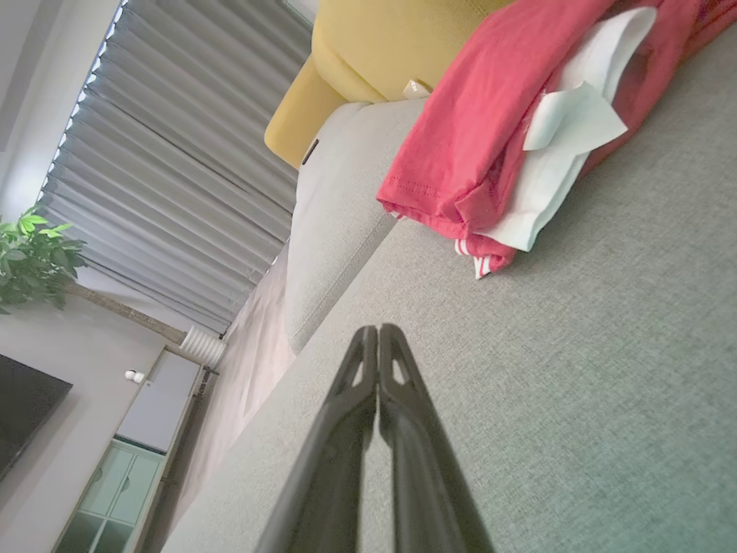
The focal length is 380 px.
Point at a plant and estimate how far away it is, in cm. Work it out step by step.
Pixel: (27, 258)
Edge pixels: (2, 313), (47, 226)
Size in pixels = sqrt((47 - 2)^2 + (313 - 226)^2) = 98 px
Actual size: about 74.9 cm
Distance = focal length * actual size / size in pixels = 380 * 74.9 / 98 = 290.4 cm
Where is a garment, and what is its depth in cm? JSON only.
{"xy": [522, 33], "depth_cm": 21.1}
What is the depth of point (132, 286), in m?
3.90
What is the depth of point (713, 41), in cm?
17.9
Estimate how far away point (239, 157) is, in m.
3.48
